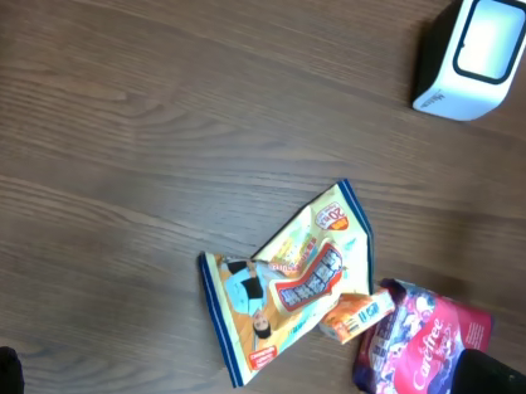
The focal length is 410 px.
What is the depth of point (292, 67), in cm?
48.3
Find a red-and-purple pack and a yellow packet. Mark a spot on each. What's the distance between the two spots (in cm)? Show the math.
Red-and-purple pack: at (412, 348), depth ~ 43.6 cm
Yellow packet: at (274, 291), depth ~ 42.1 cm
Gap in the image plane ~ 16.2 cm
Depth gap = 43.6 - 42.1 = 1.5 cm
Straight-line distance = sqrt(gap in the image plane**2 + depth gap**2) = sqrt(16.2**2 + 1.5**2) = 16.3 cm
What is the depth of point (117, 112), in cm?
44.6
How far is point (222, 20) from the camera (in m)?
0.47
